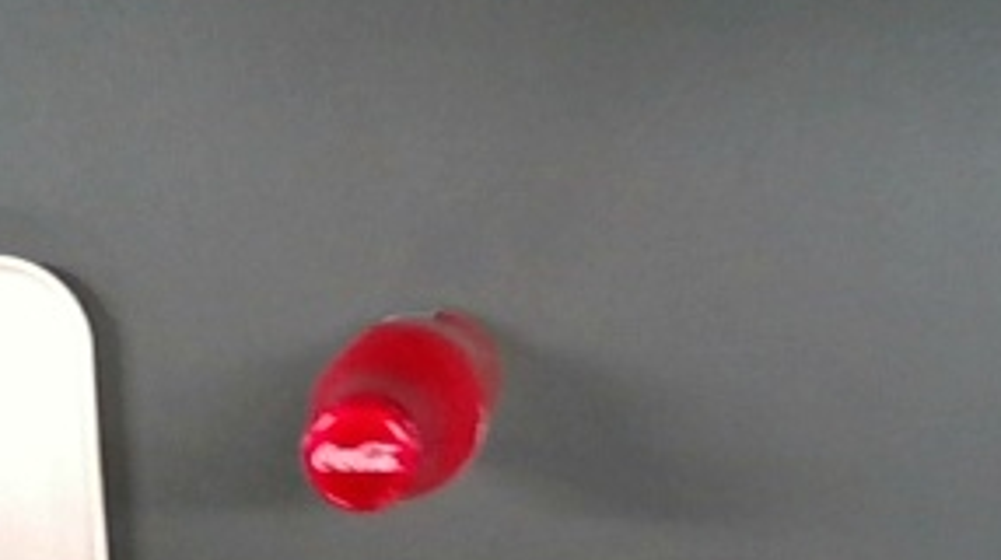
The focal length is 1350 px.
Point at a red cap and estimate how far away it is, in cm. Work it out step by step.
Location: (358, 442)
Opposite edges: (302, 453), (421, 453)
Span in the image = 421 - 302 = 119 px
Actual span ≈ 3.1 cm
Distance = focal length × actual span / span in the image = 1350 × 3.1 / 119 = 35.2 cm
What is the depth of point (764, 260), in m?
0.496
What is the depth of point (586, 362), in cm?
50.3
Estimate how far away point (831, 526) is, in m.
0.510
